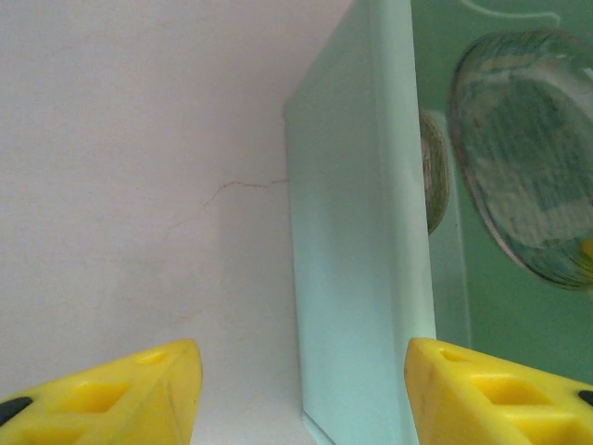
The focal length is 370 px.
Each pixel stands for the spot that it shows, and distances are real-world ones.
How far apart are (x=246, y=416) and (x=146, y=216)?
0.181 meters

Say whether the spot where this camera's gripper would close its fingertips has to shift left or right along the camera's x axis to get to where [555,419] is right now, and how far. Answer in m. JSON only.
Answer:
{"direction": "right", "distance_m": 0.040}

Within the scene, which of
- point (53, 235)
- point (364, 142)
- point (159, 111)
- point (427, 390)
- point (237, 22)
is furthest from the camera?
point (237, 22)

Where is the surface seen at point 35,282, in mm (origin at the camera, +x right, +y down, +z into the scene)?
(-182, 42, 251)

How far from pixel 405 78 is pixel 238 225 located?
19.2cm

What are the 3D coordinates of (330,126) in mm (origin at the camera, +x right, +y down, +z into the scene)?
(21, -60, 231)

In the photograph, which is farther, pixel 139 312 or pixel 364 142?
pixel 139 312

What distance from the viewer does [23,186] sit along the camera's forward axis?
0.834ft

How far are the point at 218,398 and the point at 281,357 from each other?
60 mm

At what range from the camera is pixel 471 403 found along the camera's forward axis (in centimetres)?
6.1

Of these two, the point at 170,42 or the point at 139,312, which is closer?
the point at 139,312

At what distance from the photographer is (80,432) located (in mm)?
58

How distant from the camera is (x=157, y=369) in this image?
74 millimetres

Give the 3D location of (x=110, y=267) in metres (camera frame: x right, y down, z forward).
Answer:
(-0.139, 0.034, 0.270)

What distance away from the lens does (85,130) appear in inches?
10.74

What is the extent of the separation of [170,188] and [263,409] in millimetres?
197

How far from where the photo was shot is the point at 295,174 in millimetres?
310

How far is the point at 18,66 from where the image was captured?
26.0 cm

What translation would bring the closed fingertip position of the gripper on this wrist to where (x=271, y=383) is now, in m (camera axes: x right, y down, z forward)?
(-0.023, 0.102, 0.214)

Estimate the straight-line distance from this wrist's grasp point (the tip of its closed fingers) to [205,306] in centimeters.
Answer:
21.6

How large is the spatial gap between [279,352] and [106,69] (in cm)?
26.9

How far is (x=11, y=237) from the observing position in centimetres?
24.9

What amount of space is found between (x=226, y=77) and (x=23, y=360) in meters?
0.263

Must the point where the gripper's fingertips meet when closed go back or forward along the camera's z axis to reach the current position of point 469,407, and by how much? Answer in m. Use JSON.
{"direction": "back", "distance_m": 0.032}

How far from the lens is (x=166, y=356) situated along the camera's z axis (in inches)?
3.17

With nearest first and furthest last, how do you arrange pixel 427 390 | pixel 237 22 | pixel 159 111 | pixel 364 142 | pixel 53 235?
1. pixel 427 390
2. pixel 364 142
3. pixel 53 235
4. pixel 159 111
5. pixel 237 22
